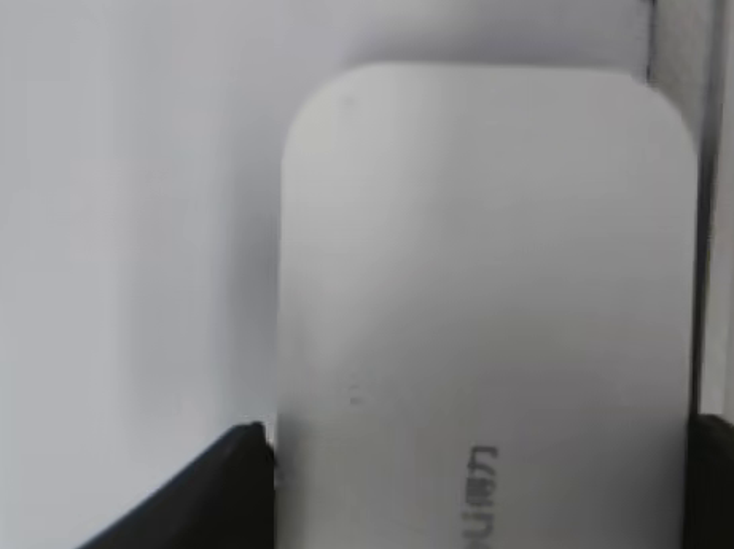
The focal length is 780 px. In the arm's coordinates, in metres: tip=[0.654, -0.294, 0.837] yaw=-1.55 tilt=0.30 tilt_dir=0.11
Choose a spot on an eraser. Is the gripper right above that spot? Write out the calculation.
Eraser: at (484, 322)
Spot straight below the gripper: (473, 472)
Error right in the picture ≈ 0.002 m
Error up in the picture ≈ 0.025 m
Picture right, in the arm's axes = (cos(yaw), sin(yaw)) = (cos(-1.55), sin(-1.55)) = (0.021, -1.000)
Picture up, in the arm's axes = (-sin(yaw), cos(yaw)) = (1.000, 0.021)
Move = error right × picture right + error up × picture up = 0.002 × (0.021, -1.000) + 0.025 × (1.000, 0.021) = (0.025, -0.001) m
Target = tip + move = (0.654, -0.294) + (0.025, -0.001) = (0.679, -0.295) m
Length of the move = √(0.025² + (-0.001)²) = 0.025 m
Lined up (within 0.02 m)? 0.025 ≥ 0.02, so no
